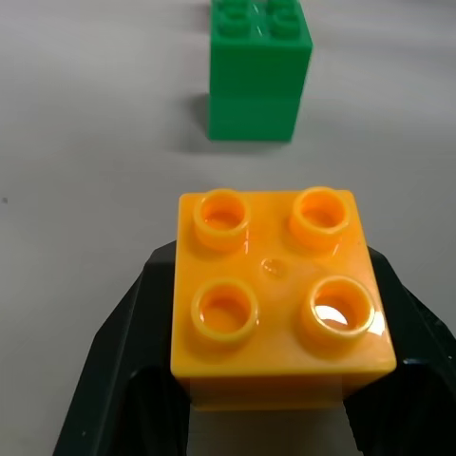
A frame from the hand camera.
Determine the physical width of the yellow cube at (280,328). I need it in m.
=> 0.035 m
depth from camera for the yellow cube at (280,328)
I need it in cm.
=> 6.0 cm
